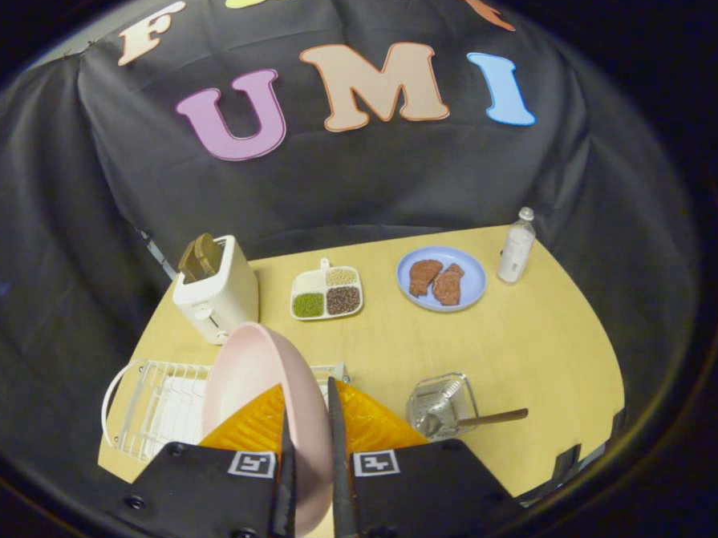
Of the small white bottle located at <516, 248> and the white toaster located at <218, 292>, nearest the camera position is the white toaster.
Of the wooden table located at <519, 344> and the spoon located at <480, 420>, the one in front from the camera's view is the spoon.
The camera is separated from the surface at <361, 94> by 523 mm.
